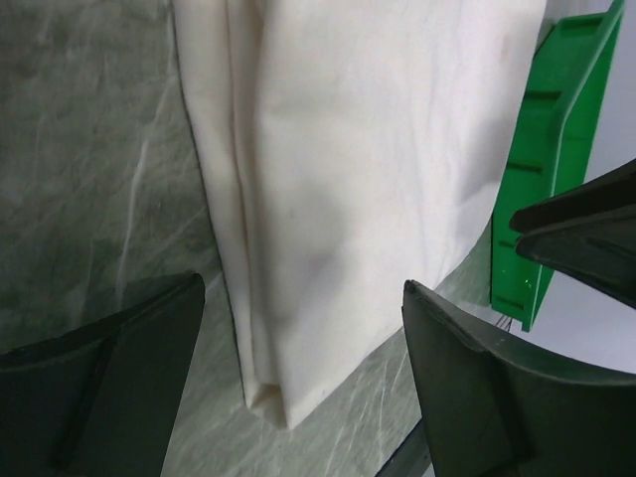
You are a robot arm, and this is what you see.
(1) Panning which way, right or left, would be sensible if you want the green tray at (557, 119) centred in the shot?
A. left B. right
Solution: B. right
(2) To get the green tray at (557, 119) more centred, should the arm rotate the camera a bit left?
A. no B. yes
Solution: A. no
